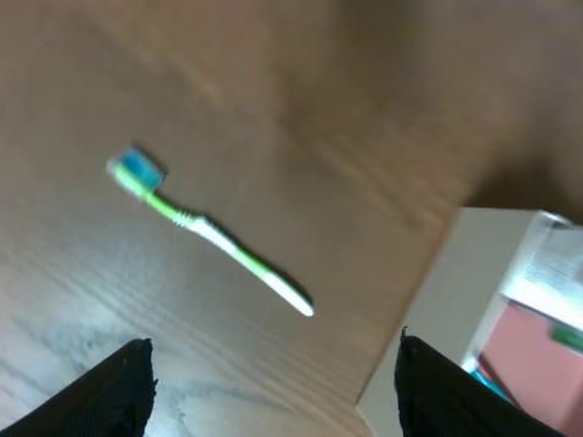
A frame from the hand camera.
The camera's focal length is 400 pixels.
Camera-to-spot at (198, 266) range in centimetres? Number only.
30.4
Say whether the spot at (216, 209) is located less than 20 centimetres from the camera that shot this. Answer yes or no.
no
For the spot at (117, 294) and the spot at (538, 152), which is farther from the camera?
spot at (538, 152)
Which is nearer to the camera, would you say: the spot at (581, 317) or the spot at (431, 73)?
spot at (581, 317)
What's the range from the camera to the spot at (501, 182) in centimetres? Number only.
34.6
